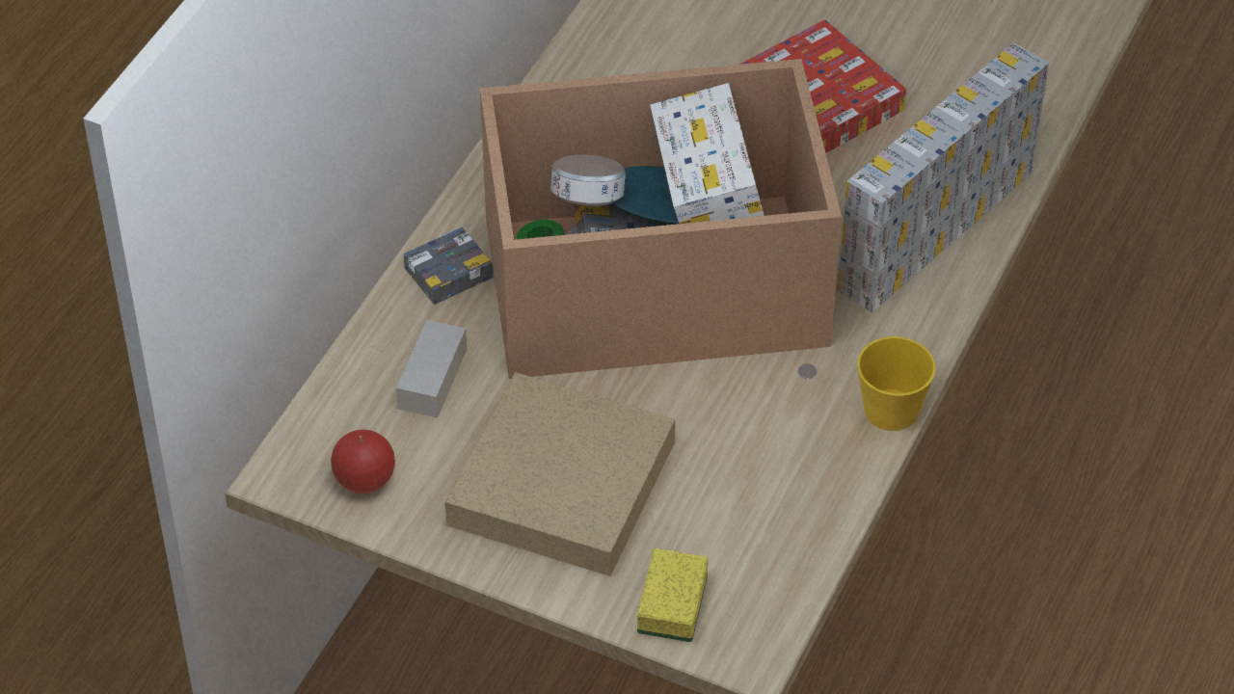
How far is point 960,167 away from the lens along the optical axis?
134.80 inches

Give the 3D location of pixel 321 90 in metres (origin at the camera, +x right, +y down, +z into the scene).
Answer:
(-0.338, -0.294, 3.327)

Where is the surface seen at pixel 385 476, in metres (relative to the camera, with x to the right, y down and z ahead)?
(-0.258, 0.144, 3.238)

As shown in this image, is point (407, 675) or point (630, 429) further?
point (407, 675)

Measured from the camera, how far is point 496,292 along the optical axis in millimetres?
3460

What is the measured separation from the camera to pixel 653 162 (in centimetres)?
349.7

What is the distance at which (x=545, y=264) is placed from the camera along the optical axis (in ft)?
10.639

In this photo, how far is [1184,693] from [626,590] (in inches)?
41.48

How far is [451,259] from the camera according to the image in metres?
3.468

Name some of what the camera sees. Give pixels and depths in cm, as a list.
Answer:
- box (447, 265): 346.2 cm

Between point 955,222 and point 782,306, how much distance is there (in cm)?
28.4

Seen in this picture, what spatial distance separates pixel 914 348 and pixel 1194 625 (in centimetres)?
87.5

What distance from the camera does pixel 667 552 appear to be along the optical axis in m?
3.170

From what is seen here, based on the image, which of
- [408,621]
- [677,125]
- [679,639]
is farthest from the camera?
[408,621]

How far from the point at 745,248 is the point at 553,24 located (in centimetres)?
80.6

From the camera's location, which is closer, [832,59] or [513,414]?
[513,414]

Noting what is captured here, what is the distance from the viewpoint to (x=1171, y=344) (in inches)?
169.45

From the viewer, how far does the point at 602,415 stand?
328.7 cm
